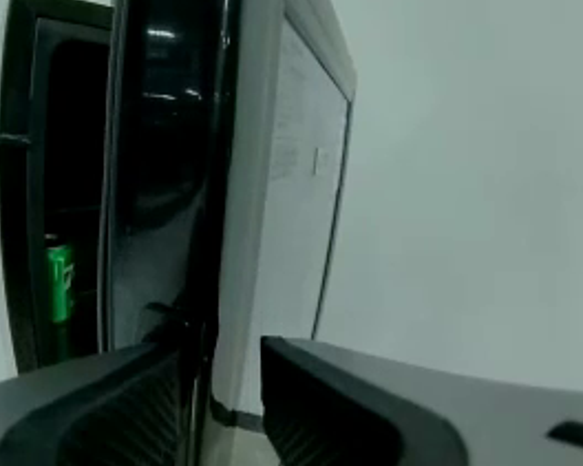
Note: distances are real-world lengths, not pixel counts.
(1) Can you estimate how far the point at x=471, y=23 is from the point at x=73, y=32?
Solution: 0.780 meters
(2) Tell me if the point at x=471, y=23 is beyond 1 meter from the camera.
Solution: no
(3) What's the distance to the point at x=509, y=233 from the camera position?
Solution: 0.699 meters
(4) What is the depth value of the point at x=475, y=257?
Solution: 0.736 meters
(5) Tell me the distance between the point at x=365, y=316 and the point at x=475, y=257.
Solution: 0.291 meters
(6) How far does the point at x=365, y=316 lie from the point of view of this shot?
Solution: 0.847 meters
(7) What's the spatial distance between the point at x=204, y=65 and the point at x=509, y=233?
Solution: 0.793 meters
